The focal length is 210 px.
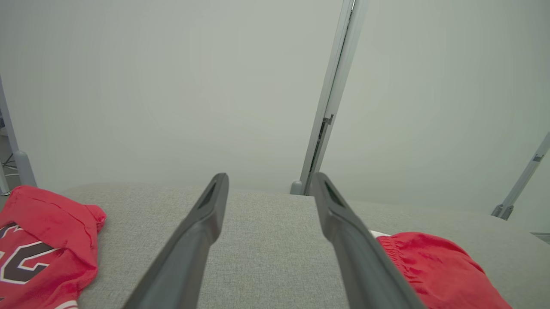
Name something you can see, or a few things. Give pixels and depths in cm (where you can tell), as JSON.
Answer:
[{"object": "jersey", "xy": [39, 240]}, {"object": "shorts", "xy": [434, 268], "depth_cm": 23.8}]

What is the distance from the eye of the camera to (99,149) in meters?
0.67

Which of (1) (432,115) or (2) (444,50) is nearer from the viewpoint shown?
(2) (444,50)

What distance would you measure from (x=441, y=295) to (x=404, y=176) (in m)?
0.73

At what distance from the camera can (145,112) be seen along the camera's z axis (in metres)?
0.64

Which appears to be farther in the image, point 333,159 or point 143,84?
point 333,159

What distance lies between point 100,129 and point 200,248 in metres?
0.78

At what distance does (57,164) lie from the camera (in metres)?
0.67

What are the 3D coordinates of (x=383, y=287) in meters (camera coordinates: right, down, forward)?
(0.028, 0.035, 0.054)

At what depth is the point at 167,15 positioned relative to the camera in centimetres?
55.5

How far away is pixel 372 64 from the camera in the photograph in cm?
66.6

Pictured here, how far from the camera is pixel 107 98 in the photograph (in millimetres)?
613

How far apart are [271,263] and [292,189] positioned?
537 millimetres

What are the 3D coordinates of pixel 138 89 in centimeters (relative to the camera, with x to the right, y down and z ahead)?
(-40.5, -18.3, 61.7)

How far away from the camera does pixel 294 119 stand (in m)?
0.71

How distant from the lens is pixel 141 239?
27.1 cm

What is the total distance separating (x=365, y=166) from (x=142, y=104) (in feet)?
2.59

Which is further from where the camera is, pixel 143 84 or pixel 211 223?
pixel 143 84
